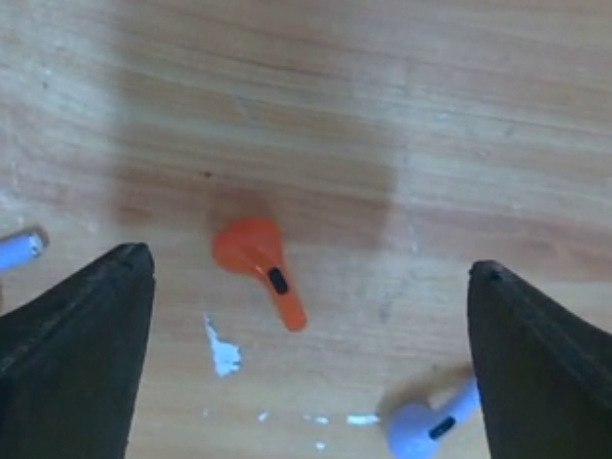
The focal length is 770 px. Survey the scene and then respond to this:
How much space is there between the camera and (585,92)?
18.4 centimetres

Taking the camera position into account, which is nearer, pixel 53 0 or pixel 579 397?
pixel 579 397

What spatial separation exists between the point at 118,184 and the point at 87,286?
0.190 ft

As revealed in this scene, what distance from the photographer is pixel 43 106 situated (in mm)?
170

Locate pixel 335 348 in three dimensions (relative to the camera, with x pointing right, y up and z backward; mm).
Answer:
(8, -30, -199)

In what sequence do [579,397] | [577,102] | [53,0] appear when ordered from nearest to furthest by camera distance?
[579,397] → [53,0] → [577,102]

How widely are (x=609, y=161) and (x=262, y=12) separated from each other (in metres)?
0.094

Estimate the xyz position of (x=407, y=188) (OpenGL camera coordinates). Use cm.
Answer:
(2.5, 1.0, -18.7)

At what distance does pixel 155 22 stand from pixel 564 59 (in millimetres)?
97

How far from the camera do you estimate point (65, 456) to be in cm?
10.6

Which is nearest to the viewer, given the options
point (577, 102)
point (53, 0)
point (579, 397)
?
point (579, 397)

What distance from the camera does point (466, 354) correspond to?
0.204m

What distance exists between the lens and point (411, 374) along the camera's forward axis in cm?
20.4

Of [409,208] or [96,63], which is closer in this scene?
[96,63]

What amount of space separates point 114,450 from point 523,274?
0.114 m

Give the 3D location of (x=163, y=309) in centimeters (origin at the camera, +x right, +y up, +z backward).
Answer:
(-3.5, -1.9, -19.0)

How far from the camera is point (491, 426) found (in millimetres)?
128

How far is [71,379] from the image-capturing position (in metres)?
0.108

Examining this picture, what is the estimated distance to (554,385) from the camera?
9.4cm

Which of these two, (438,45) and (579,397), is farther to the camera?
(438,45)

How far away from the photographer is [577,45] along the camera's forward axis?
0.180m

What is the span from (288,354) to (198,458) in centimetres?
3.7
